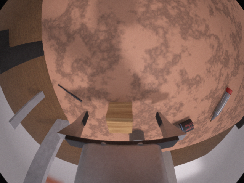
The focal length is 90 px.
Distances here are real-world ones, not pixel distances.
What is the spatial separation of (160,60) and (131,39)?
0.046 meters

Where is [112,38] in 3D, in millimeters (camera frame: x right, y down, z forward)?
(-12, -65, 97)

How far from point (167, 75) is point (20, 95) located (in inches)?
96.80

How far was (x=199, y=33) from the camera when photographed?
0.079m

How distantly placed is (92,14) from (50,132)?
4.957 ft

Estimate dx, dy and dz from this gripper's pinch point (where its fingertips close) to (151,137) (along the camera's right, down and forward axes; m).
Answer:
(0.070, 0.078, 0.069)

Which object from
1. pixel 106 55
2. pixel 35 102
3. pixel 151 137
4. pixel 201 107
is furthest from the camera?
pixel 35 102

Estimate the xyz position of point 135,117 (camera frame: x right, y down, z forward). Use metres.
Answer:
(0.025, 0.047, 0.159)

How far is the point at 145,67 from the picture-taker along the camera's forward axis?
0.114 metres

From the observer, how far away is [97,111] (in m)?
0.156

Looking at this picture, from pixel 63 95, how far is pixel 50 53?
79 mm

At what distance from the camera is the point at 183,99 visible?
135 mm

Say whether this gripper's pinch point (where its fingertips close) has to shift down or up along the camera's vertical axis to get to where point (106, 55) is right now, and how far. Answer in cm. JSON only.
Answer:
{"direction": "up", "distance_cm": 7.8}

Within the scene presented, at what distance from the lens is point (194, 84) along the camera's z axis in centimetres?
12.0

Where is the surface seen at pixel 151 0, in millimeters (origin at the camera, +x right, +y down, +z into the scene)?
(36, -112, 68)

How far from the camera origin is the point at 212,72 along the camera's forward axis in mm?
104

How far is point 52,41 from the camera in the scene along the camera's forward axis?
9.6 centimetres

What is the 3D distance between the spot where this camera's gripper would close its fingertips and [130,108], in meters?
0.015

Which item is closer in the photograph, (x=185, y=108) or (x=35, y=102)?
(x=185, y=108)

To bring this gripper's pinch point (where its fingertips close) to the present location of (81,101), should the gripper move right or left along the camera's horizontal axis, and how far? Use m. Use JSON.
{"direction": "left", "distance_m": 0.070}

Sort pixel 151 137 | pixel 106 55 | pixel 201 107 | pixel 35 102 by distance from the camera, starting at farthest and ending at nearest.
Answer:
pixel 35 102 > pixel 151 137 > pixel 201 107 > pixel 106 55

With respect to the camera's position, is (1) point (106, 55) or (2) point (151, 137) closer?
(1) point (106, 55)

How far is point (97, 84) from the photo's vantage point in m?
0.129

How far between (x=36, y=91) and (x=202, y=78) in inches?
67.62

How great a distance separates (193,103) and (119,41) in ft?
0.551

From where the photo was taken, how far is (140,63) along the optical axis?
0.367ft
